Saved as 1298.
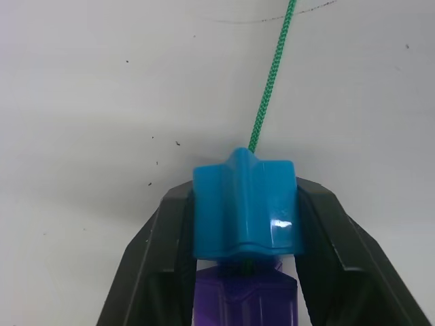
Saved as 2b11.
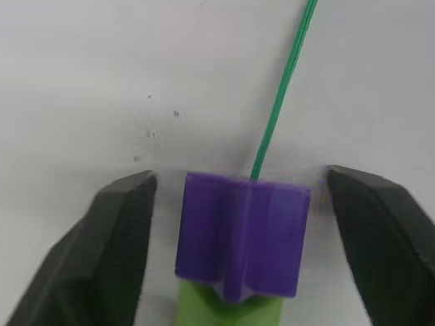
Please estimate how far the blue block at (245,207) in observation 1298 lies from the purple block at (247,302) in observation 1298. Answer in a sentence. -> distance from the blue block at (245,207) in observation 1298 to the purple block at (247,302) in observation 1298 is roughly 3.2 cm
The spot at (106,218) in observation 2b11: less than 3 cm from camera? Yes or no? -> No.
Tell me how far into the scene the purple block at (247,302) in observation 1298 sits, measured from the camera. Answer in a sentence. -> The camera's distance to the purple block at (247,302) in observation 1298 comes out to 8.0 cm.
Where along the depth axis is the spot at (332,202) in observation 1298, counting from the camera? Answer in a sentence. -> Relative to the camera, the spot at (332,202) in observation 1298 sits at a depth of 7.0 cm.
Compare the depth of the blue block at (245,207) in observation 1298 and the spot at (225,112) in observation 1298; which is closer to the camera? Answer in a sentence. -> Of the blue block at (245,207) in observation 1298 and the spot at (225,112) in observation 1298, the camera is closer to the blue block at (245,207) in observation 1298.
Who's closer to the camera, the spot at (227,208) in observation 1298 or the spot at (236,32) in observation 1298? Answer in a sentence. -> Of the two, the spot at (227,208) in observation 1298 and the spot at (236,32) in observation 1298, the one nearest the camera is the spot at (227,208) in observation 1298.
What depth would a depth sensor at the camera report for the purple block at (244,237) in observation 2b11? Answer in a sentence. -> The z-distance from the camera to the purple block at (244,237) in observation 2b11 is 7.5 cm.
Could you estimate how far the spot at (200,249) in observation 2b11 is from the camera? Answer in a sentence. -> Along the camera's viewing axis, the spot at (200,249) in observation 2b11 is 8.4 cm out.
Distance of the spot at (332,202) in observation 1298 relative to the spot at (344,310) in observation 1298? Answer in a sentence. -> The spot at (344,310) in observation 1298 and the spot at (332,202) in observation 1298 sit about 2.6 cm from each other.
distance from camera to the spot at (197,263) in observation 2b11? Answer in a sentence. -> The distance between the lens and the spot at (197,263) in observation 2b11 is 8.4 cm.
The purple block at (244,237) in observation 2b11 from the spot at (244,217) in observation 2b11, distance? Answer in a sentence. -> A straight line from the purple block at (244,237) in observation 2b11 to the spot at (244,217) in observation 2b11 would be 0.4 cm long.
